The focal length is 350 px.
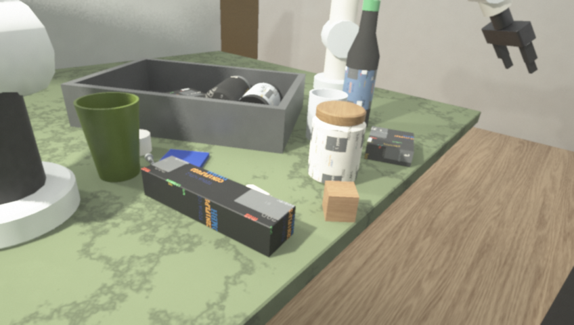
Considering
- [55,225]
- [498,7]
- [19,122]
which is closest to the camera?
[19,122]

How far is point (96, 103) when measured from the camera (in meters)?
0.456

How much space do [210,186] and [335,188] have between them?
0.143m

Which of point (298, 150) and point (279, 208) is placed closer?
point (279, 208)

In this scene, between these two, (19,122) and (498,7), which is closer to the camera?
(19,122)

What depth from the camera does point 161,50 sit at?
118.6 centimetres

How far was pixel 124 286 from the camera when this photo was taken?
306 mm

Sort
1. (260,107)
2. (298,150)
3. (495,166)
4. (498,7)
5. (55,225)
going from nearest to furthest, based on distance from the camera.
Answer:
1. (55,225)
2. (260,107)
3. (298,150)
4. (498,7)
5. (495,166)

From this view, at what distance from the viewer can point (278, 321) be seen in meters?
1.260

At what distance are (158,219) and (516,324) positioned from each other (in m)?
1.473

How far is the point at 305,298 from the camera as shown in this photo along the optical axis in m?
1.360

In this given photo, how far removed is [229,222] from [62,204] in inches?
7.02

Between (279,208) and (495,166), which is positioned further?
(495,166)

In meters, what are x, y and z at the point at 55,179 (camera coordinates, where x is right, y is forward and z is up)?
(-0.259, 0.388, -0.019)

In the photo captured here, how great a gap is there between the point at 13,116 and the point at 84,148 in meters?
0.219

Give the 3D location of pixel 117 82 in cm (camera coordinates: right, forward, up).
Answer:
(-34.3, 70.4, 16.2)

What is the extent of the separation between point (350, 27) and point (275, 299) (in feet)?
2.306

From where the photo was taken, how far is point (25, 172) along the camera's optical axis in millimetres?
349

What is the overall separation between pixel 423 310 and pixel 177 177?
1273 millimetres

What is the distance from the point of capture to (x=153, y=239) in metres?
0.362

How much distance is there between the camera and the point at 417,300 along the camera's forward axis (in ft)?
4.557

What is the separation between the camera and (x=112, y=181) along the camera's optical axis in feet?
1.493

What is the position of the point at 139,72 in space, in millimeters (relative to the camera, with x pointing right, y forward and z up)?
(-329, 775, 200)
